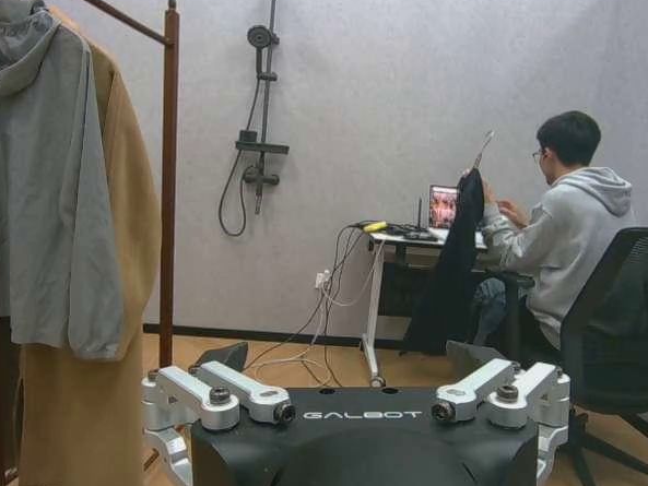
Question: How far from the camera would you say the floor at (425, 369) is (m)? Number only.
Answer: 2.3

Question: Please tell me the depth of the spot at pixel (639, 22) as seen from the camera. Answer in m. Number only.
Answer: 2.1

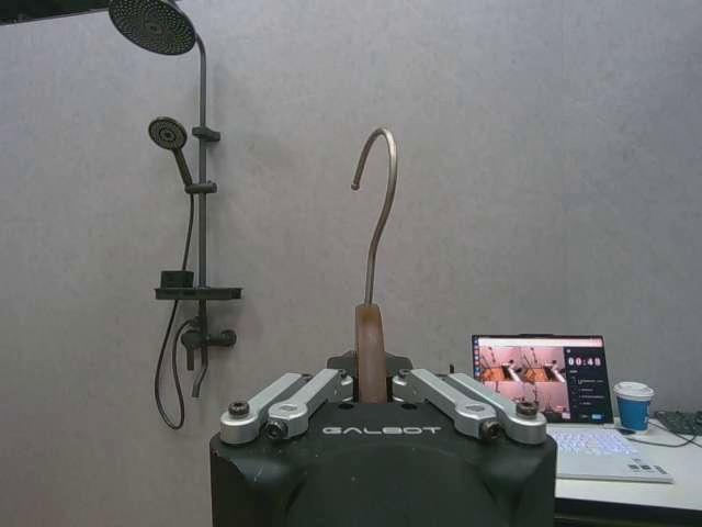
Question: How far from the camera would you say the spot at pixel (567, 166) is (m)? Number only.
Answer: 1.3

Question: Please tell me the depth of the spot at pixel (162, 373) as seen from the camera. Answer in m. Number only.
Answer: 1.5

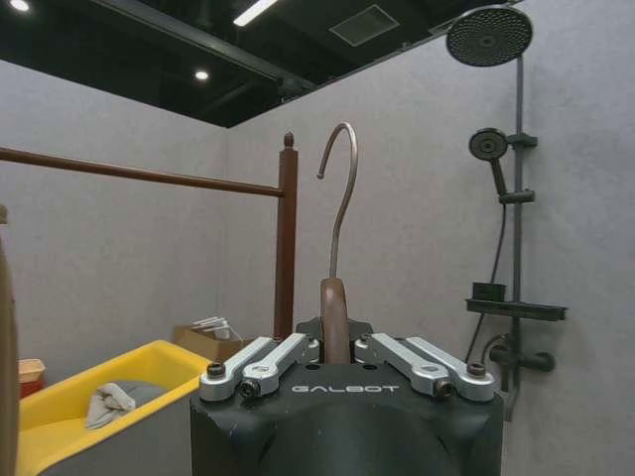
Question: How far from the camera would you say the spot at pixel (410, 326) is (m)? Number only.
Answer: 1.6

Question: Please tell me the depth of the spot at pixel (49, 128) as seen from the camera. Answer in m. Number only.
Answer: 2.1

